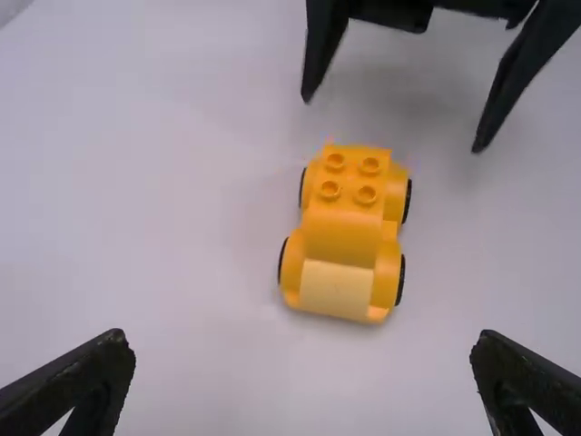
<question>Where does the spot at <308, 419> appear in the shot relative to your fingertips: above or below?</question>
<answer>Below</answer>
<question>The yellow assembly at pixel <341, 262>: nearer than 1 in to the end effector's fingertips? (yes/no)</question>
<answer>No</answer>
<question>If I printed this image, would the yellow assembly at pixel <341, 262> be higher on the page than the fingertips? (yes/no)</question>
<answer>Yes</answer>
